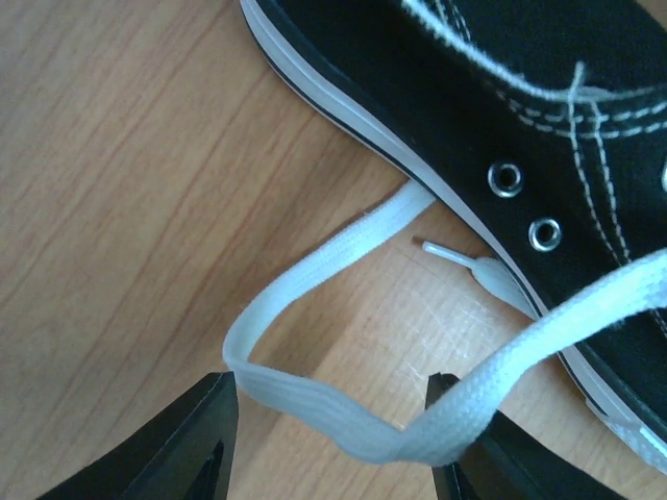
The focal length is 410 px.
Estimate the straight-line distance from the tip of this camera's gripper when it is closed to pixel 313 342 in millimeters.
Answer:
33

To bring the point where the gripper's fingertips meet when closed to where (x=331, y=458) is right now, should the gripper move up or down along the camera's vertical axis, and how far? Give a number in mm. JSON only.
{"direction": "down", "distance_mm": 33}

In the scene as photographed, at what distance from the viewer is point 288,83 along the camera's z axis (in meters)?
0.118

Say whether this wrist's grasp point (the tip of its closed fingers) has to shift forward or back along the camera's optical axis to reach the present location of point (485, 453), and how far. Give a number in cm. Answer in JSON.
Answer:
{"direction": "back", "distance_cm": 3.4}

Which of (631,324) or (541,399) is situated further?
(541,399)

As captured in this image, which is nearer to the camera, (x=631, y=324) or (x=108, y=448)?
(x=631, y=324)

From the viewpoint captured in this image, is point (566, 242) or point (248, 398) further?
point (248, 398)

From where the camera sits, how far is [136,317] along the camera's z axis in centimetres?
11.9

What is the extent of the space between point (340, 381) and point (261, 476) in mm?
40

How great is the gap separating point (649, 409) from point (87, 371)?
157mm

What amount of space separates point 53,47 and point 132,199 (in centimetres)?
4.5

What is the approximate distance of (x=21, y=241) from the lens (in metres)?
0.113

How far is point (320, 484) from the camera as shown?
0.432 ft

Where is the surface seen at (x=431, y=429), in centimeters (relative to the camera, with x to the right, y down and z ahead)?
(1.9, 3.3, 7.5)

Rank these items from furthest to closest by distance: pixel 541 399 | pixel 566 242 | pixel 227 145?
pixel 541 399 > pixel 227 145 > pixel 566 242

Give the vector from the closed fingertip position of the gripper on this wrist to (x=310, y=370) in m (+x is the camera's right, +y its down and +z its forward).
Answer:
(-0.007, 0.003, 0.032)

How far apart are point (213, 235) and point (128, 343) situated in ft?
0.133

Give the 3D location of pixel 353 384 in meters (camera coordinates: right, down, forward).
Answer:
(0.008, 0.042, 0.130)

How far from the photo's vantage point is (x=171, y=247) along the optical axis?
4.66 inches

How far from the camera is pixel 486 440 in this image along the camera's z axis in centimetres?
6.3

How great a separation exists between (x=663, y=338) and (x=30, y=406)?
0.570 ft

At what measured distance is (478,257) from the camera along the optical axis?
0.427ft

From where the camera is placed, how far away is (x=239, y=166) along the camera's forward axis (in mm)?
118

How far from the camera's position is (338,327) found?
0.127m

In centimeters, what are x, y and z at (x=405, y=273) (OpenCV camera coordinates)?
(2.4, 0.7, 12.8)

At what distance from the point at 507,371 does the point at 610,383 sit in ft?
0.200

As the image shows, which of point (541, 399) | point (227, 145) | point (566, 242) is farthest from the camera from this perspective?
point (541, 399)
